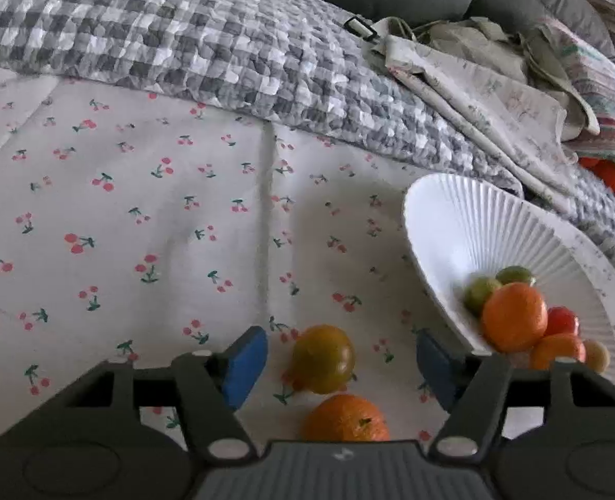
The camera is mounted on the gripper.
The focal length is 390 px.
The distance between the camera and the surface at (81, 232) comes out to 7.2in.
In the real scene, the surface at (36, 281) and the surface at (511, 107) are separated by 23.8in, point to point.
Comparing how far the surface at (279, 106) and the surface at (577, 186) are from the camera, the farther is the surface at (577, 186).
